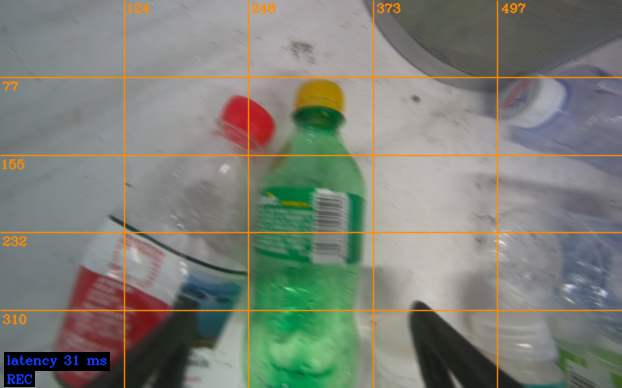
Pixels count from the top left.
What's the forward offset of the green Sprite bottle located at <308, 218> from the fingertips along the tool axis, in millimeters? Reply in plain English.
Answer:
The gripper's remaining advance to be level with the green Sprite bottle located at <308, 218> is 21 mm.
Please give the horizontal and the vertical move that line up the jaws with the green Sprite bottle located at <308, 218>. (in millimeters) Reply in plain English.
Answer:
The in-plane displacement between the gripper axis and the green Sprite bottle located at <308, 218> amounts to 2 mm right and 33 mm up.
